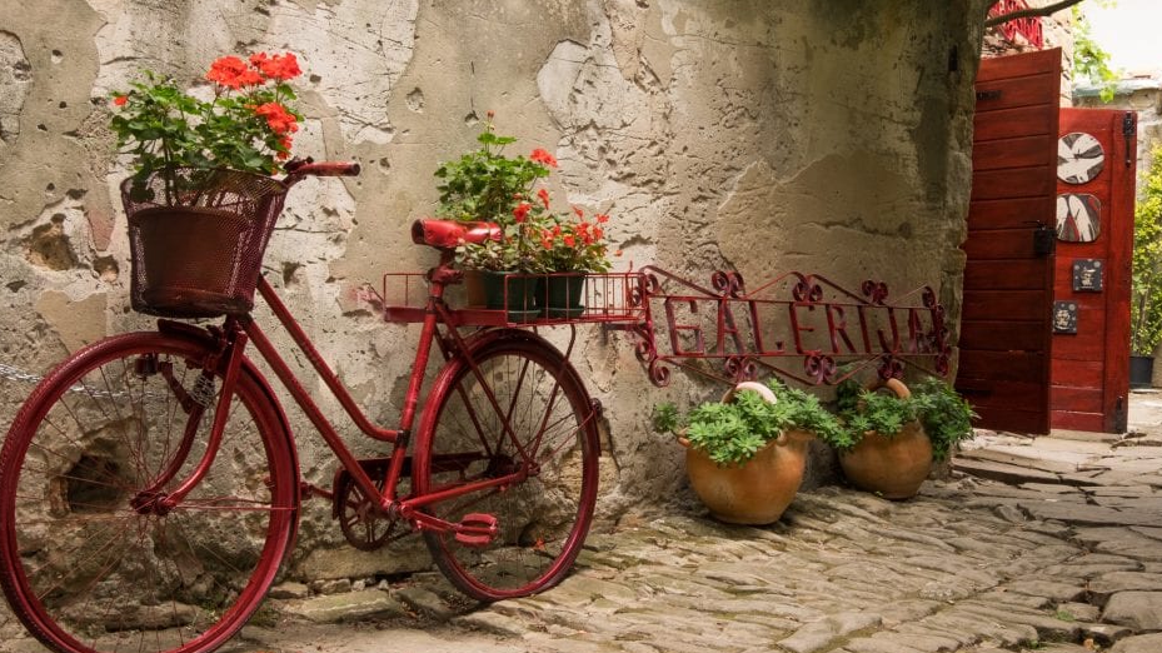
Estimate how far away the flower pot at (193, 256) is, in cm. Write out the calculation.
Endpoints: (131, 264), (256, 264)
Physical span ≈ 28.5 cm
Span in pixels = 256 - 131 = 125 px
Focal length ≈ 1140 px
Depth = focal length · physical span / span in pixels = 1140 · 28.5 / 125 = 259.9 cm
